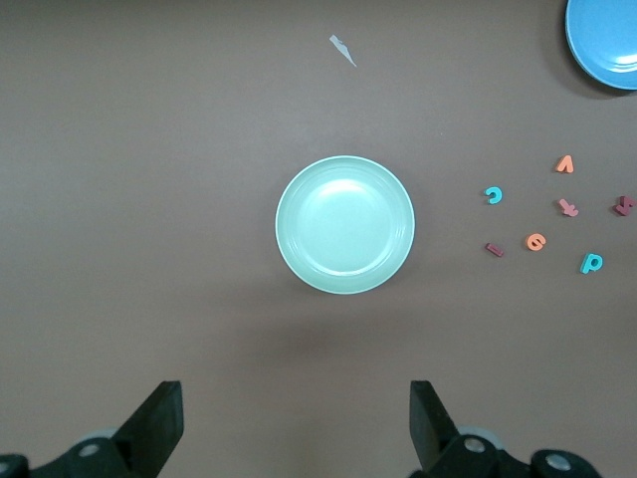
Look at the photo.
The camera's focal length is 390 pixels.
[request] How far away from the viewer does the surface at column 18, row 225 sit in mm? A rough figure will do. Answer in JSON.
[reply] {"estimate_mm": 572}
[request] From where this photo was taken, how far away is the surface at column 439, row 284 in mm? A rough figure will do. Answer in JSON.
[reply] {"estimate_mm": 583}
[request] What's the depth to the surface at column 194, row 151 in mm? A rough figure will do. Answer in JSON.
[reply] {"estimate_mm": 559}
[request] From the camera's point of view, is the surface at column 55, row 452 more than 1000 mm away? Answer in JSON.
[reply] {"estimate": false}
